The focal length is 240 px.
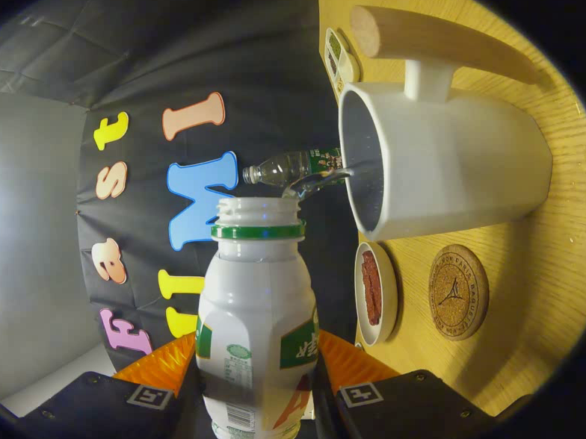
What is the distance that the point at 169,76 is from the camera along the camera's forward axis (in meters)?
0.80

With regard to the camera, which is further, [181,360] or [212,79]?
[212,79]

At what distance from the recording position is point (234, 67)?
2.572ft

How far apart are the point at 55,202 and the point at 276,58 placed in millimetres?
1408

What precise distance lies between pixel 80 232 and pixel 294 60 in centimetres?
139.5

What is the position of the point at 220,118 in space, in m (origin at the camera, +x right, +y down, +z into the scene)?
(-0.264, -0.448, 0.833)

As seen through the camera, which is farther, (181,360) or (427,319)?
(427,319)

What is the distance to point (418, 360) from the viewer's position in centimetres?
21.0

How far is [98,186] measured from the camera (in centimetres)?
92.1

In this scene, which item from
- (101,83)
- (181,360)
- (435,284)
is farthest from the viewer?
(101,83)

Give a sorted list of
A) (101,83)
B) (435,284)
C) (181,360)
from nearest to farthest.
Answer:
(181,360)
(435,284)
(101,83)

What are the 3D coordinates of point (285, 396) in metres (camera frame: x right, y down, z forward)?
(0.000, 0.090, 0.082)

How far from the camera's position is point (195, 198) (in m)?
0.85

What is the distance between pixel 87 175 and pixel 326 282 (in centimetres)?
129.2

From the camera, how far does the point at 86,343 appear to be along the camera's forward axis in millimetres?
935

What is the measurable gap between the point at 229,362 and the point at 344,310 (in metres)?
0.76

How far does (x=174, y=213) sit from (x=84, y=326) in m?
1.15

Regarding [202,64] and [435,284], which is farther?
[202,64]

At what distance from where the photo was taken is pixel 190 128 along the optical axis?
2.805 feet

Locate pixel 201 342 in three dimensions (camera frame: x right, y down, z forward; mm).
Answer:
(-37, 59, 85)

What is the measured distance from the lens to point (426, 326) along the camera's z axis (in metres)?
0.21

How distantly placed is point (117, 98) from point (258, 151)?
84.9cm

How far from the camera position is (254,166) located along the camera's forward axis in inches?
15.13
